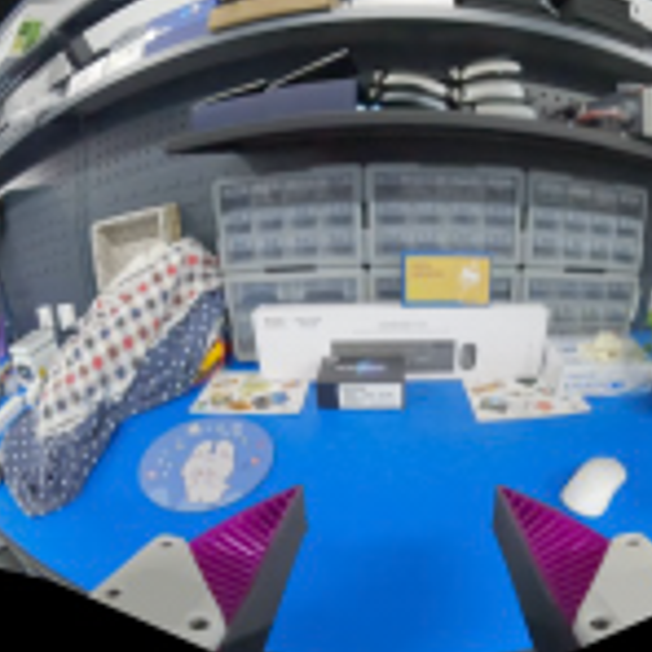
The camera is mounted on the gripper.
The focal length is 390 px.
white mouse position in the image: (592, 491)
the spot at (345, 270) depth estimate: 702 millimetres.
the spot at (85, 416) depth estimate: 569 millimetres.
can see the blue tabletop: Yes.
